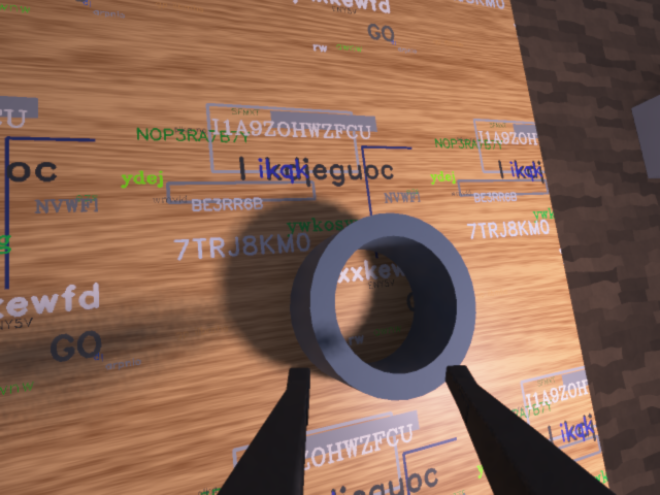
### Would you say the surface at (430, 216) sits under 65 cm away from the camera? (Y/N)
Y.

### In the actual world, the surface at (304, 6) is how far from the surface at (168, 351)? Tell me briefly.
About 25.6 cm apart.

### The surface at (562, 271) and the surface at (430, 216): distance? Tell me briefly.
Approximately 13.1 cm.

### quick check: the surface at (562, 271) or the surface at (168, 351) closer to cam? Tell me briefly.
The surface at (168, 351) is closest.

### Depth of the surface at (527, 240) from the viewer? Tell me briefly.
30.9 cm from the camera.

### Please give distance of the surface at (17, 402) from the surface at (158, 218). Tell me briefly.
Estimated: 11.4 cm.

